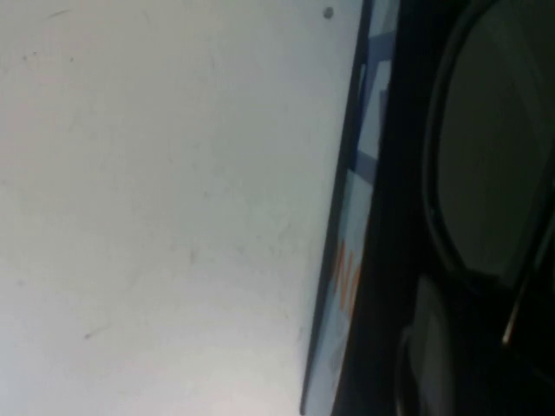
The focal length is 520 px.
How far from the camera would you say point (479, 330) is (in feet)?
0.292

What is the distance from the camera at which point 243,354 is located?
18.6cm

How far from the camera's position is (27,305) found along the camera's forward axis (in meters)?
0.177

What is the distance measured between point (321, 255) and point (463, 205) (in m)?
0.057

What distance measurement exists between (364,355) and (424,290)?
0.044m

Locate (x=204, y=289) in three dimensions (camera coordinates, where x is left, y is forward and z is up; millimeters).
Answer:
(23, 180, -26)

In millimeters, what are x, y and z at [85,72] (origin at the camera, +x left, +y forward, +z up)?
(57, 162, 44)

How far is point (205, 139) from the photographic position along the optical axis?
6.65 inches

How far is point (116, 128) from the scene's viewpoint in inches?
6.55

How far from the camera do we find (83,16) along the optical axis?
0.158m

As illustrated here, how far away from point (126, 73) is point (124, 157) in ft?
0.086

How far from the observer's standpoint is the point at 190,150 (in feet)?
0.555

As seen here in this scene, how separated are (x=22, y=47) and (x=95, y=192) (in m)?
0.049

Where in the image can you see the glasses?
(490, 156)

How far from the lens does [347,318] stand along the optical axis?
149 mm
